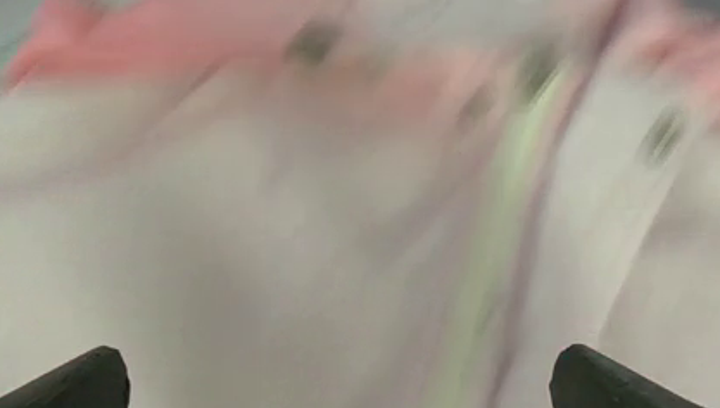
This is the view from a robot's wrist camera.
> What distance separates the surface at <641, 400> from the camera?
I'd estimate 110 mm.
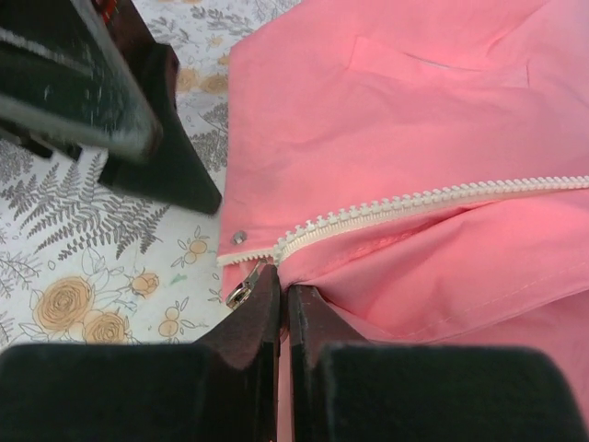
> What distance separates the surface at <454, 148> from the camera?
I'd estimate 293 mm.
